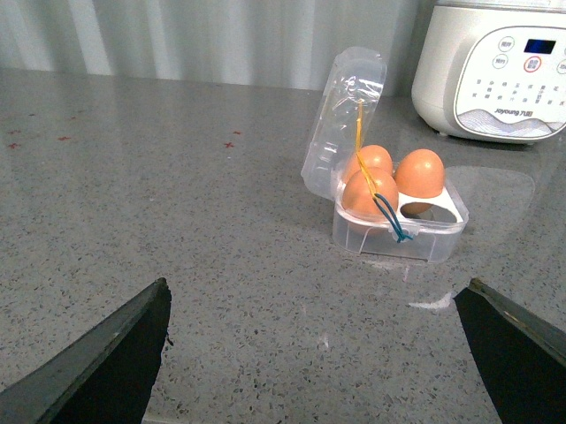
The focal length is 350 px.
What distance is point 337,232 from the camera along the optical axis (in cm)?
27.9

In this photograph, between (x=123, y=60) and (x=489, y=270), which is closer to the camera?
(x=489, y=270)

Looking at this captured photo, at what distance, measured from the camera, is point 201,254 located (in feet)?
0.871

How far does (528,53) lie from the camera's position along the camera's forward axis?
418 millimetres

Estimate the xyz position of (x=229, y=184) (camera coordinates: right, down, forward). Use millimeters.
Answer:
(-54, -34, 363)

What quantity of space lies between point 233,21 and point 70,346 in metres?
0.753

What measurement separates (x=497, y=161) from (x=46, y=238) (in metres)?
0.510

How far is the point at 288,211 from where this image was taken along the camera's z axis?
0.323 metres

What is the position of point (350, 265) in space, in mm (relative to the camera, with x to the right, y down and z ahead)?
(51, 36, 264)

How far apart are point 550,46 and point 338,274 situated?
1.303 ft

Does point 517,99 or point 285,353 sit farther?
point 517,99

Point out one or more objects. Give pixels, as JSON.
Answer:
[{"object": "clear box", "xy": [373, 239]}]

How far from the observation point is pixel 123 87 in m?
0.683

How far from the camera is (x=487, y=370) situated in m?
0.089

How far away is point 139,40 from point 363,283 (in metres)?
0.726

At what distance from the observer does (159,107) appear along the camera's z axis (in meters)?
0.585

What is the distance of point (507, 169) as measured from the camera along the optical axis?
17.27 inches

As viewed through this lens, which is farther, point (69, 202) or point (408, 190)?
point (69, 202)
